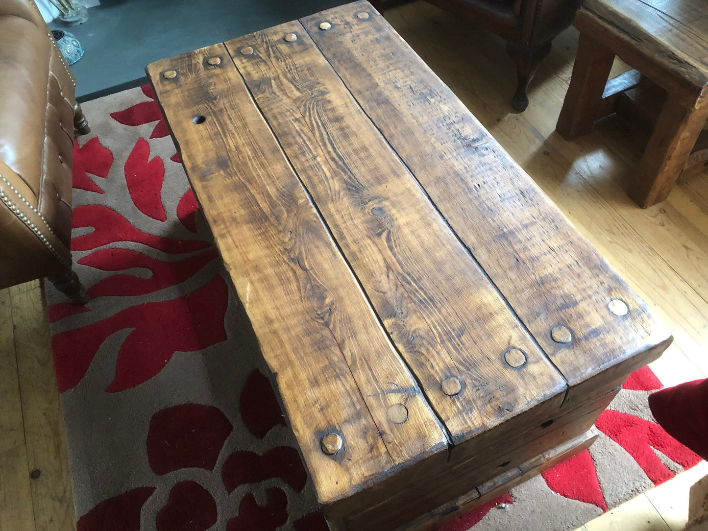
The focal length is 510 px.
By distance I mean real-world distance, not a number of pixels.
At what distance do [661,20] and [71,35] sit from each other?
7.05 ft

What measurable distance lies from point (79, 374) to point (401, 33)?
1678 mm

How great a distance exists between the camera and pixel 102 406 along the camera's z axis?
1181mm

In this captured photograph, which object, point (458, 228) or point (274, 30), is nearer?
point (458, 228)

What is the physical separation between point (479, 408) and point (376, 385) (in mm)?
139

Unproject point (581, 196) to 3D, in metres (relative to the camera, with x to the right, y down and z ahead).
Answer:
(0.66, -0.20, 1.49)

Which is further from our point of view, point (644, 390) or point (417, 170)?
point (644, 390)

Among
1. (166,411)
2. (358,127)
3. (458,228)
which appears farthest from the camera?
(166,411)

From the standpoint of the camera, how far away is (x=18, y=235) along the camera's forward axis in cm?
108

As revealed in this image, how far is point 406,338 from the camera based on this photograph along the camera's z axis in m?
0.73

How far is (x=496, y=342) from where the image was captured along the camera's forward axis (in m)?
0.71

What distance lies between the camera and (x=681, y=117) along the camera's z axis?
1.21 metres

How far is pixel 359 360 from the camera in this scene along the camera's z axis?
0.71 meters

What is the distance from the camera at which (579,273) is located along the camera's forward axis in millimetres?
763

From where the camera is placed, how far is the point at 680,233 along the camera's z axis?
1385 mm

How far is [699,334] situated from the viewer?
1.21 metres

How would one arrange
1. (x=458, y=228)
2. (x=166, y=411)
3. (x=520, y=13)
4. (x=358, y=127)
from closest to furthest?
1. (x=458, y=228)
2. (x=358, y=127)
3. (x=166, y=411)
4. (x=520, y=13)

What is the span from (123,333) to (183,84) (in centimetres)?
64

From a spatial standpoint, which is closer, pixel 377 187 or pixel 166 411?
pixel 377 187

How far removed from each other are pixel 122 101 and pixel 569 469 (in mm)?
1847

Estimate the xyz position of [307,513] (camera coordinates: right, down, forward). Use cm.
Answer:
(-9, 50, 102)

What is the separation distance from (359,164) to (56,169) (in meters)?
0.85

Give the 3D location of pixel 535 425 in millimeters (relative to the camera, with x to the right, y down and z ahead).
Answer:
(275, 243, 770)
